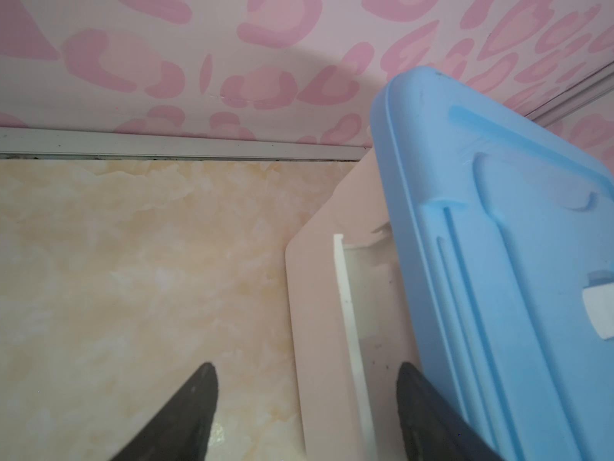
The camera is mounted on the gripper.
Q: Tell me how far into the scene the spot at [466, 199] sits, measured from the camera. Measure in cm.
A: Roughly 10.8 cm.
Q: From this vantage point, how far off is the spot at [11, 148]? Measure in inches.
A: Around 7.4 in.
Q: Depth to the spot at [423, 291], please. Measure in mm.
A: Depth: 90 mm.
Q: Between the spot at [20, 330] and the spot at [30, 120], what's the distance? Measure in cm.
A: About 15.2 cm, straight-line.
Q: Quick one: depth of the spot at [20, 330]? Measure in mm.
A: Depth: 153 mm.
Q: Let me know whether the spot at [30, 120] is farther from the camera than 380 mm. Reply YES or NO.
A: NO.
